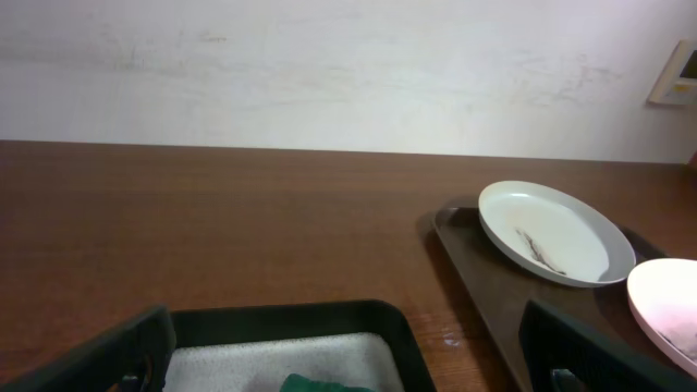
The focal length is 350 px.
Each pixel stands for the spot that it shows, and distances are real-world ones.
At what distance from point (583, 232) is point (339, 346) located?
0.388 metres

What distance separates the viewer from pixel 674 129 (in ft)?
2.693

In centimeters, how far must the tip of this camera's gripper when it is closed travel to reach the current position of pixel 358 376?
19.5

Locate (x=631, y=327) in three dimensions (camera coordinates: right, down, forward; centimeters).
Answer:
(28.2, 13.1, 35.1)

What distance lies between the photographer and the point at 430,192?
0.555 m

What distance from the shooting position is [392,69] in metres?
0.601

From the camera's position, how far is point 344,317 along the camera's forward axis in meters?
0.284

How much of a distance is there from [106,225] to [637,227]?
73.4 cm

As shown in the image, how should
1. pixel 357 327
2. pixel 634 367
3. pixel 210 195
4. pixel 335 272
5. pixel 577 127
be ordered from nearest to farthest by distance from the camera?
pixel 634 367
pixel 357 327
pixel 335 272
pixel 210 195
pixel 577 127

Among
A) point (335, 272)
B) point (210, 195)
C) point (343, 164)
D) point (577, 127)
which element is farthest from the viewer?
point (577, 127)

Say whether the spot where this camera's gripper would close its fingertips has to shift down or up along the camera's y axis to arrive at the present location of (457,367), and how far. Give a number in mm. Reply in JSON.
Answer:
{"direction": "down", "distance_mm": 106}

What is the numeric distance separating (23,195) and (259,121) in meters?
0.321

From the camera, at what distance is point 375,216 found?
47.2cm

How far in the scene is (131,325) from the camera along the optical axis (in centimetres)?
7.9

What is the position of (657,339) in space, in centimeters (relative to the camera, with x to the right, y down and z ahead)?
(28.0, 13.0, 31.9)

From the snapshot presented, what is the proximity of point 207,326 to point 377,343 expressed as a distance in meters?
0.132

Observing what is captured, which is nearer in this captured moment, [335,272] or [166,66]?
[335,272]

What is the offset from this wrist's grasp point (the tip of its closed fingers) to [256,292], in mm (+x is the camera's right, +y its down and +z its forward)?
(-86, 55, 234)

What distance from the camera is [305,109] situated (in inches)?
23.69

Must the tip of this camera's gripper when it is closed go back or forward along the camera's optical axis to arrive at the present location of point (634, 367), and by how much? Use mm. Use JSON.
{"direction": "back", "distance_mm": 35}

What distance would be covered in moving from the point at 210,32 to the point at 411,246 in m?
0.418

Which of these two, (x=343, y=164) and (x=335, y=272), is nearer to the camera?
(x=335, y=272)

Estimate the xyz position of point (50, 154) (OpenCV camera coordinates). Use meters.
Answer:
(-0.427, -0.061, 0.499)

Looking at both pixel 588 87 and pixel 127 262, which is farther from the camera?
pixel 588 87

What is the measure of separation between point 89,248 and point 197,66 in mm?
310

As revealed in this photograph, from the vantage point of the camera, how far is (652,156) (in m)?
0.849

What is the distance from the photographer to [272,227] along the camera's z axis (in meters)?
0.422
